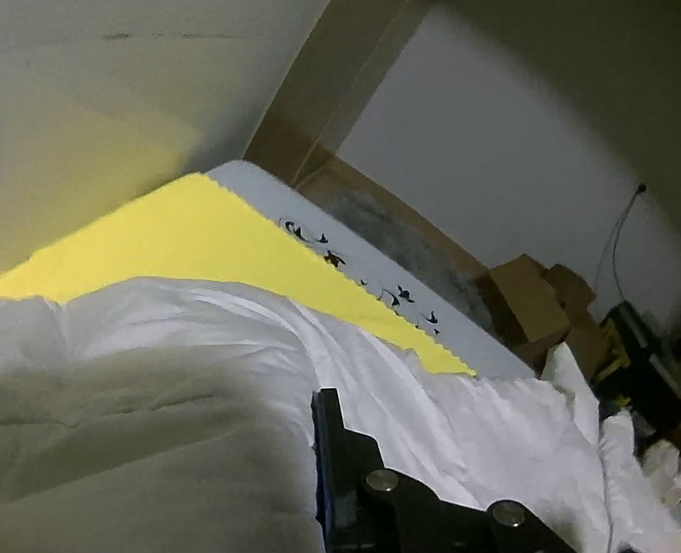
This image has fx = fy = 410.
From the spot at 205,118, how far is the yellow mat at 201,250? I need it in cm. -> about 15.9 cm
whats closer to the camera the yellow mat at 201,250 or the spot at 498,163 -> the yellow mat at 201,250
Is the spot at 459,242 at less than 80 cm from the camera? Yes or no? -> no
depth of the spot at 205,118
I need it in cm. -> about 38.9 cm
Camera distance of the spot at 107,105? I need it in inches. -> about 8.4 in
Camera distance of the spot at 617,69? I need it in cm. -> about 136.3 cm
